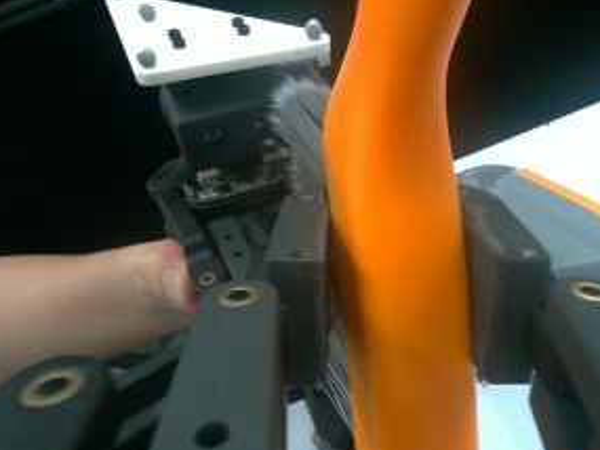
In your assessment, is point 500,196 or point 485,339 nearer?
point 485,339

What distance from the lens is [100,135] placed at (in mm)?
920

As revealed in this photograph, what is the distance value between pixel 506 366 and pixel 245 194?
122 millimetres

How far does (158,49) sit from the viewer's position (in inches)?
6.08

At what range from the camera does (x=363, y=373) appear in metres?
0.09

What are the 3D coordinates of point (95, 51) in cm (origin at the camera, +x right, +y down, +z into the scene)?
(-35.7, -30.7, 85.6)

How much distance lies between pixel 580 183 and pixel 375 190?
37.2cm

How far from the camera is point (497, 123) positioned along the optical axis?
1.11 metres

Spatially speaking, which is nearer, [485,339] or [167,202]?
[485,339]

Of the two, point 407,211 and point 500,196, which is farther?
point 500,196

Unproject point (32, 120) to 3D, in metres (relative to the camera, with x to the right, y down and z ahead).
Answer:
(-0.477, -0.187, 0.883)

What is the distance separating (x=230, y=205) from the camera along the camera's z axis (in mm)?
178

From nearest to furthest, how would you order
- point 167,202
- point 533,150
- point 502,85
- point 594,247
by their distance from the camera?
point 167,202 < point 594,247 < point 533,150 < point 502,85

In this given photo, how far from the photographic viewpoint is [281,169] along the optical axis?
0.18 metres

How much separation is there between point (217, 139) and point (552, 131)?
0.43 metres

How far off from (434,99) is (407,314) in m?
0.04

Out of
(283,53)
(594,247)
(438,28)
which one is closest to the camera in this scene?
(438,28)

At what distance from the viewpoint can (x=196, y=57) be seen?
15.1 cm

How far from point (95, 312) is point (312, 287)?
0.27 meters

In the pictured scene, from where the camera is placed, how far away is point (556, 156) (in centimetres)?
41.9

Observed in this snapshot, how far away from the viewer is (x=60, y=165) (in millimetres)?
925

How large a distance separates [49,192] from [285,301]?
0.99 meters

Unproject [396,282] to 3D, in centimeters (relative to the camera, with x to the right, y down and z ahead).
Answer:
(1.7, 1.0, 7.9)
